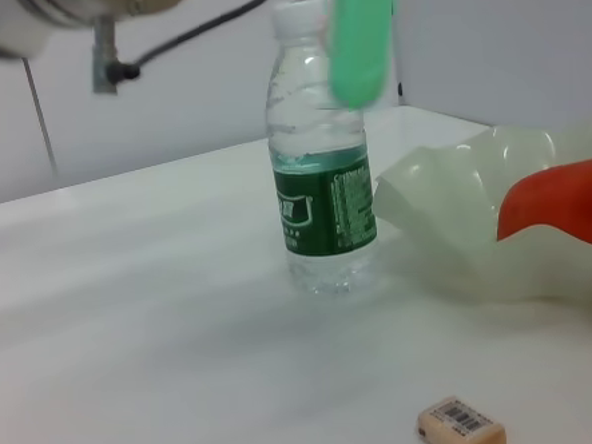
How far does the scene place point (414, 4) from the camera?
2.916 feet

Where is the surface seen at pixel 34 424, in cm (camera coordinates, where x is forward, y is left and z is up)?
(42.1, 13.3, -10.3)

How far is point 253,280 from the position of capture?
1.803 ft

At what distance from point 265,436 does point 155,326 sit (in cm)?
15.0

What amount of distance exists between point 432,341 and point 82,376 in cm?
19.6

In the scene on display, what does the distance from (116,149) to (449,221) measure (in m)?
0.451

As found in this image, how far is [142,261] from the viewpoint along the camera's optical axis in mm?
615

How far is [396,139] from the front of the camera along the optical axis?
83.2 cm

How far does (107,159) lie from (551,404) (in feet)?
2.046

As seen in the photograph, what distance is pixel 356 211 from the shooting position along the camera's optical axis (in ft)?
1.592

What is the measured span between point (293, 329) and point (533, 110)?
1.305ft

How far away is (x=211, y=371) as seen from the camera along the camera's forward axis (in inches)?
17.43

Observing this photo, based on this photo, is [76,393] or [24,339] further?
[24,339]

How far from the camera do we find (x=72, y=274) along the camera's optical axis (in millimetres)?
609

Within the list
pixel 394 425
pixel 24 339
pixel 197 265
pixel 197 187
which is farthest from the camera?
pixel 197 187

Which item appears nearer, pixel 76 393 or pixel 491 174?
pixel 76 393

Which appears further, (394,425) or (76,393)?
(76,393)

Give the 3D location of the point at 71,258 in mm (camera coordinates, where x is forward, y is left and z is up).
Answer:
(641, 175, -29)

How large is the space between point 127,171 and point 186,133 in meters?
0.077

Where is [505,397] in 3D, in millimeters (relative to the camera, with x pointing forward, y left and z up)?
(378, -98, -82)

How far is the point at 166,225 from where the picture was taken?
685mm

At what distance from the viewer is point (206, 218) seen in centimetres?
68.5

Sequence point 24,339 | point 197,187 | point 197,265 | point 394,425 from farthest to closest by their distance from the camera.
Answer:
point 197,187
point 197,265
point 24,339
point 394,425
